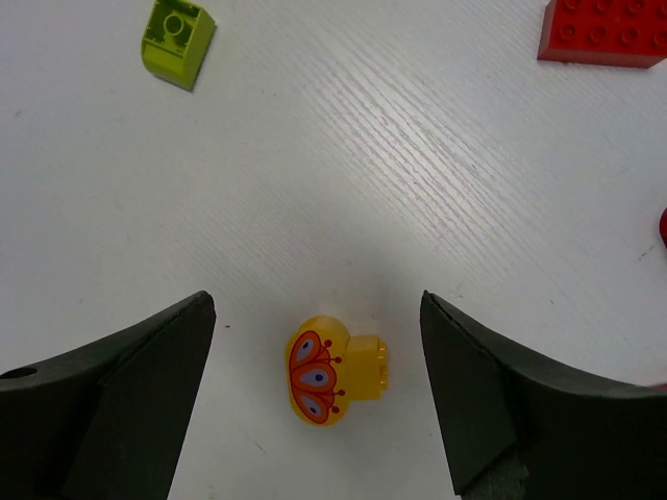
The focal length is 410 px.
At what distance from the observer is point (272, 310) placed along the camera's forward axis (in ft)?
0.935

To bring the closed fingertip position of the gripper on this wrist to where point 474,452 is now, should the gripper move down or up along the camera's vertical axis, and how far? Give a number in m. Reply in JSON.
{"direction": "down", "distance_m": 0.027}

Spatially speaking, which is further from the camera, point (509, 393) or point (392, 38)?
point (392, 38)

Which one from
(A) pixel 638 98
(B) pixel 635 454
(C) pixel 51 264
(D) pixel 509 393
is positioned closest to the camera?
(B) pixel 635 454

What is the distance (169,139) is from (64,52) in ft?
0.331

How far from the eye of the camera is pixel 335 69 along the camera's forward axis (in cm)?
26.4

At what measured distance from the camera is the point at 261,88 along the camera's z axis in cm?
27.2

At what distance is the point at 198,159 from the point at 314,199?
0.086m

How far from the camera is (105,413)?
7.6 centimetres

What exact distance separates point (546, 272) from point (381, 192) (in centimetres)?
11.6

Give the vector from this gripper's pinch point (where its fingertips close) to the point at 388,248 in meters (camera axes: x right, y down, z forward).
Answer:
(0.042, -0.022, 0.121)

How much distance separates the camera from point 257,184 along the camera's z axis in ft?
0.912

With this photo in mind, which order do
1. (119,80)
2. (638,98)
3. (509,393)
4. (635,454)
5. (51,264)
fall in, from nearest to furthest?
(635,454) < (509,393) < (638,98) < (119,80) < (51,264)

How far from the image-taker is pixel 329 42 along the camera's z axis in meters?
0.263

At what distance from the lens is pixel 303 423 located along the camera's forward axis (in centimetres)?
29.0

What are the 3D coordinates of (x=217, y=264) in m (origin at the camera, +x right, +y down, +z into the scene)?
(-0.082, 0.006, 0.288)

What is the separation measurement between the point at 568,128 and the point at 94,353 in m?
0.272

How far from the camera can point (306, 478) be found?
0.962ft

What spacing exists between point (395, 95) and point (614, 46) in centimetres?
12.2

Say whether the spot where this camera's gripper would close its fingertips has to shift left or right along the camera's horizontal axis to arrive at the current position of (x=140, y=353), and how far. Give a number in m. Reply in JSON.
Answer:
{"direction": "left", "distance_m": 0.037}

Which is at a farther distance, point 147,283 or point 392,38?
point 147,283

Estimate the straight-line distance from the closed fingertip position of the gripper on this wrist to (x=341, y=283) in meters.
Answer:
0.128

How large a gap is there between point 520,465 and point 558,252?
220mm

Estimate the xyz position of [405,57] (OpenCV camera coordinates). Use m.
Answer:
(0.046, -0.126, 0.257)

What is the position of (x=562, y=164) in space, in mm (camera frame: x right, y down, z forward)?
(141, -57, 250)

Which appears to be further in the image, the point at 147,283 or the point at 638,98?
the point at 147,283

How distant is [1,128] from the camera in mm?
301
